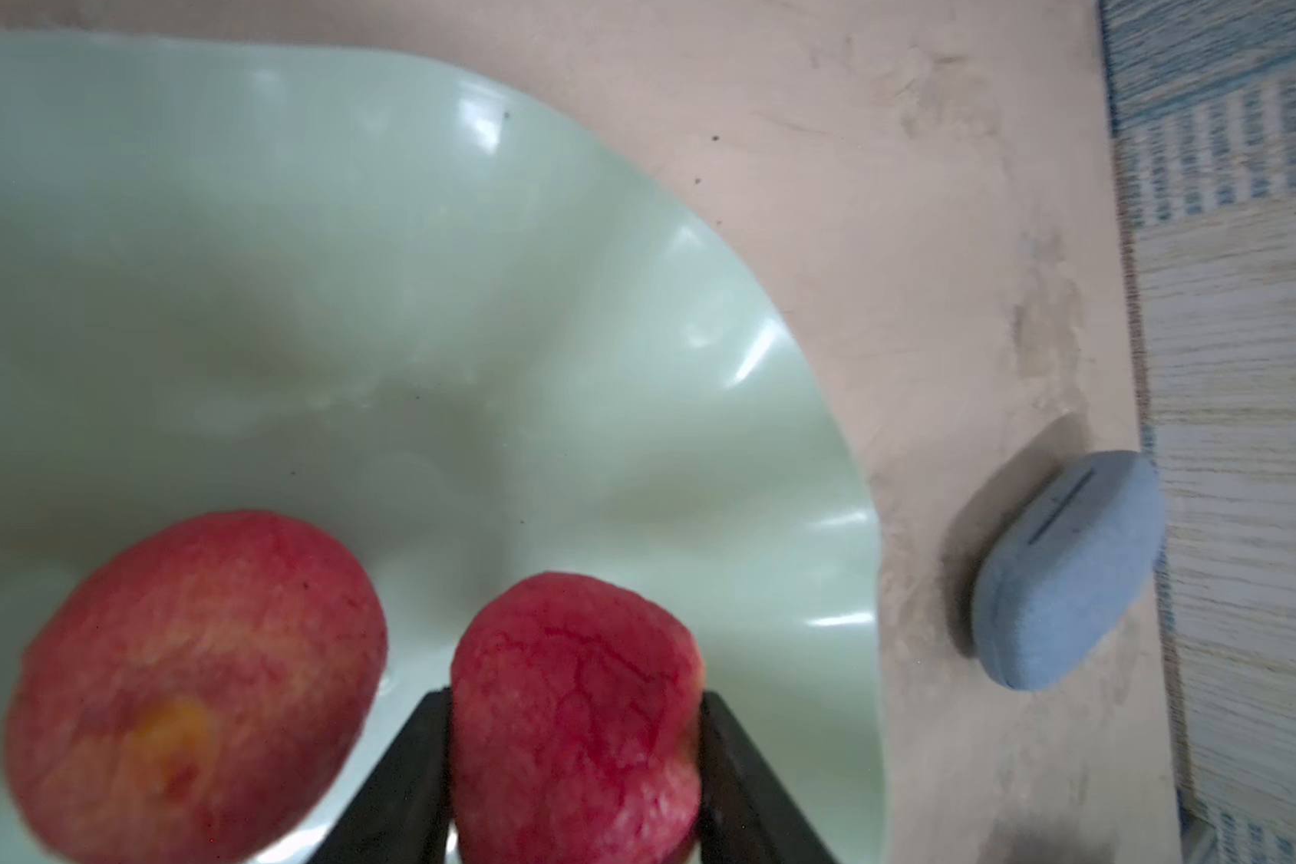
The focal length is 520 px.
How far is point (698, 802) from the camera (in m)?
0.078
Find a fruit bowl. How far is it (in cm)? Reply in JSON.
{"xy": [305, 281], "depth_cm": 9.8}
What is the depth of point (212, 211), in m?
0.081
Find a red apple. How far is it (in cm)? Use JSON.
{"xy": [203, 668], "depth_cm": 7.7}
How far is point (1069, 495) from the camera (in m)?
0.262
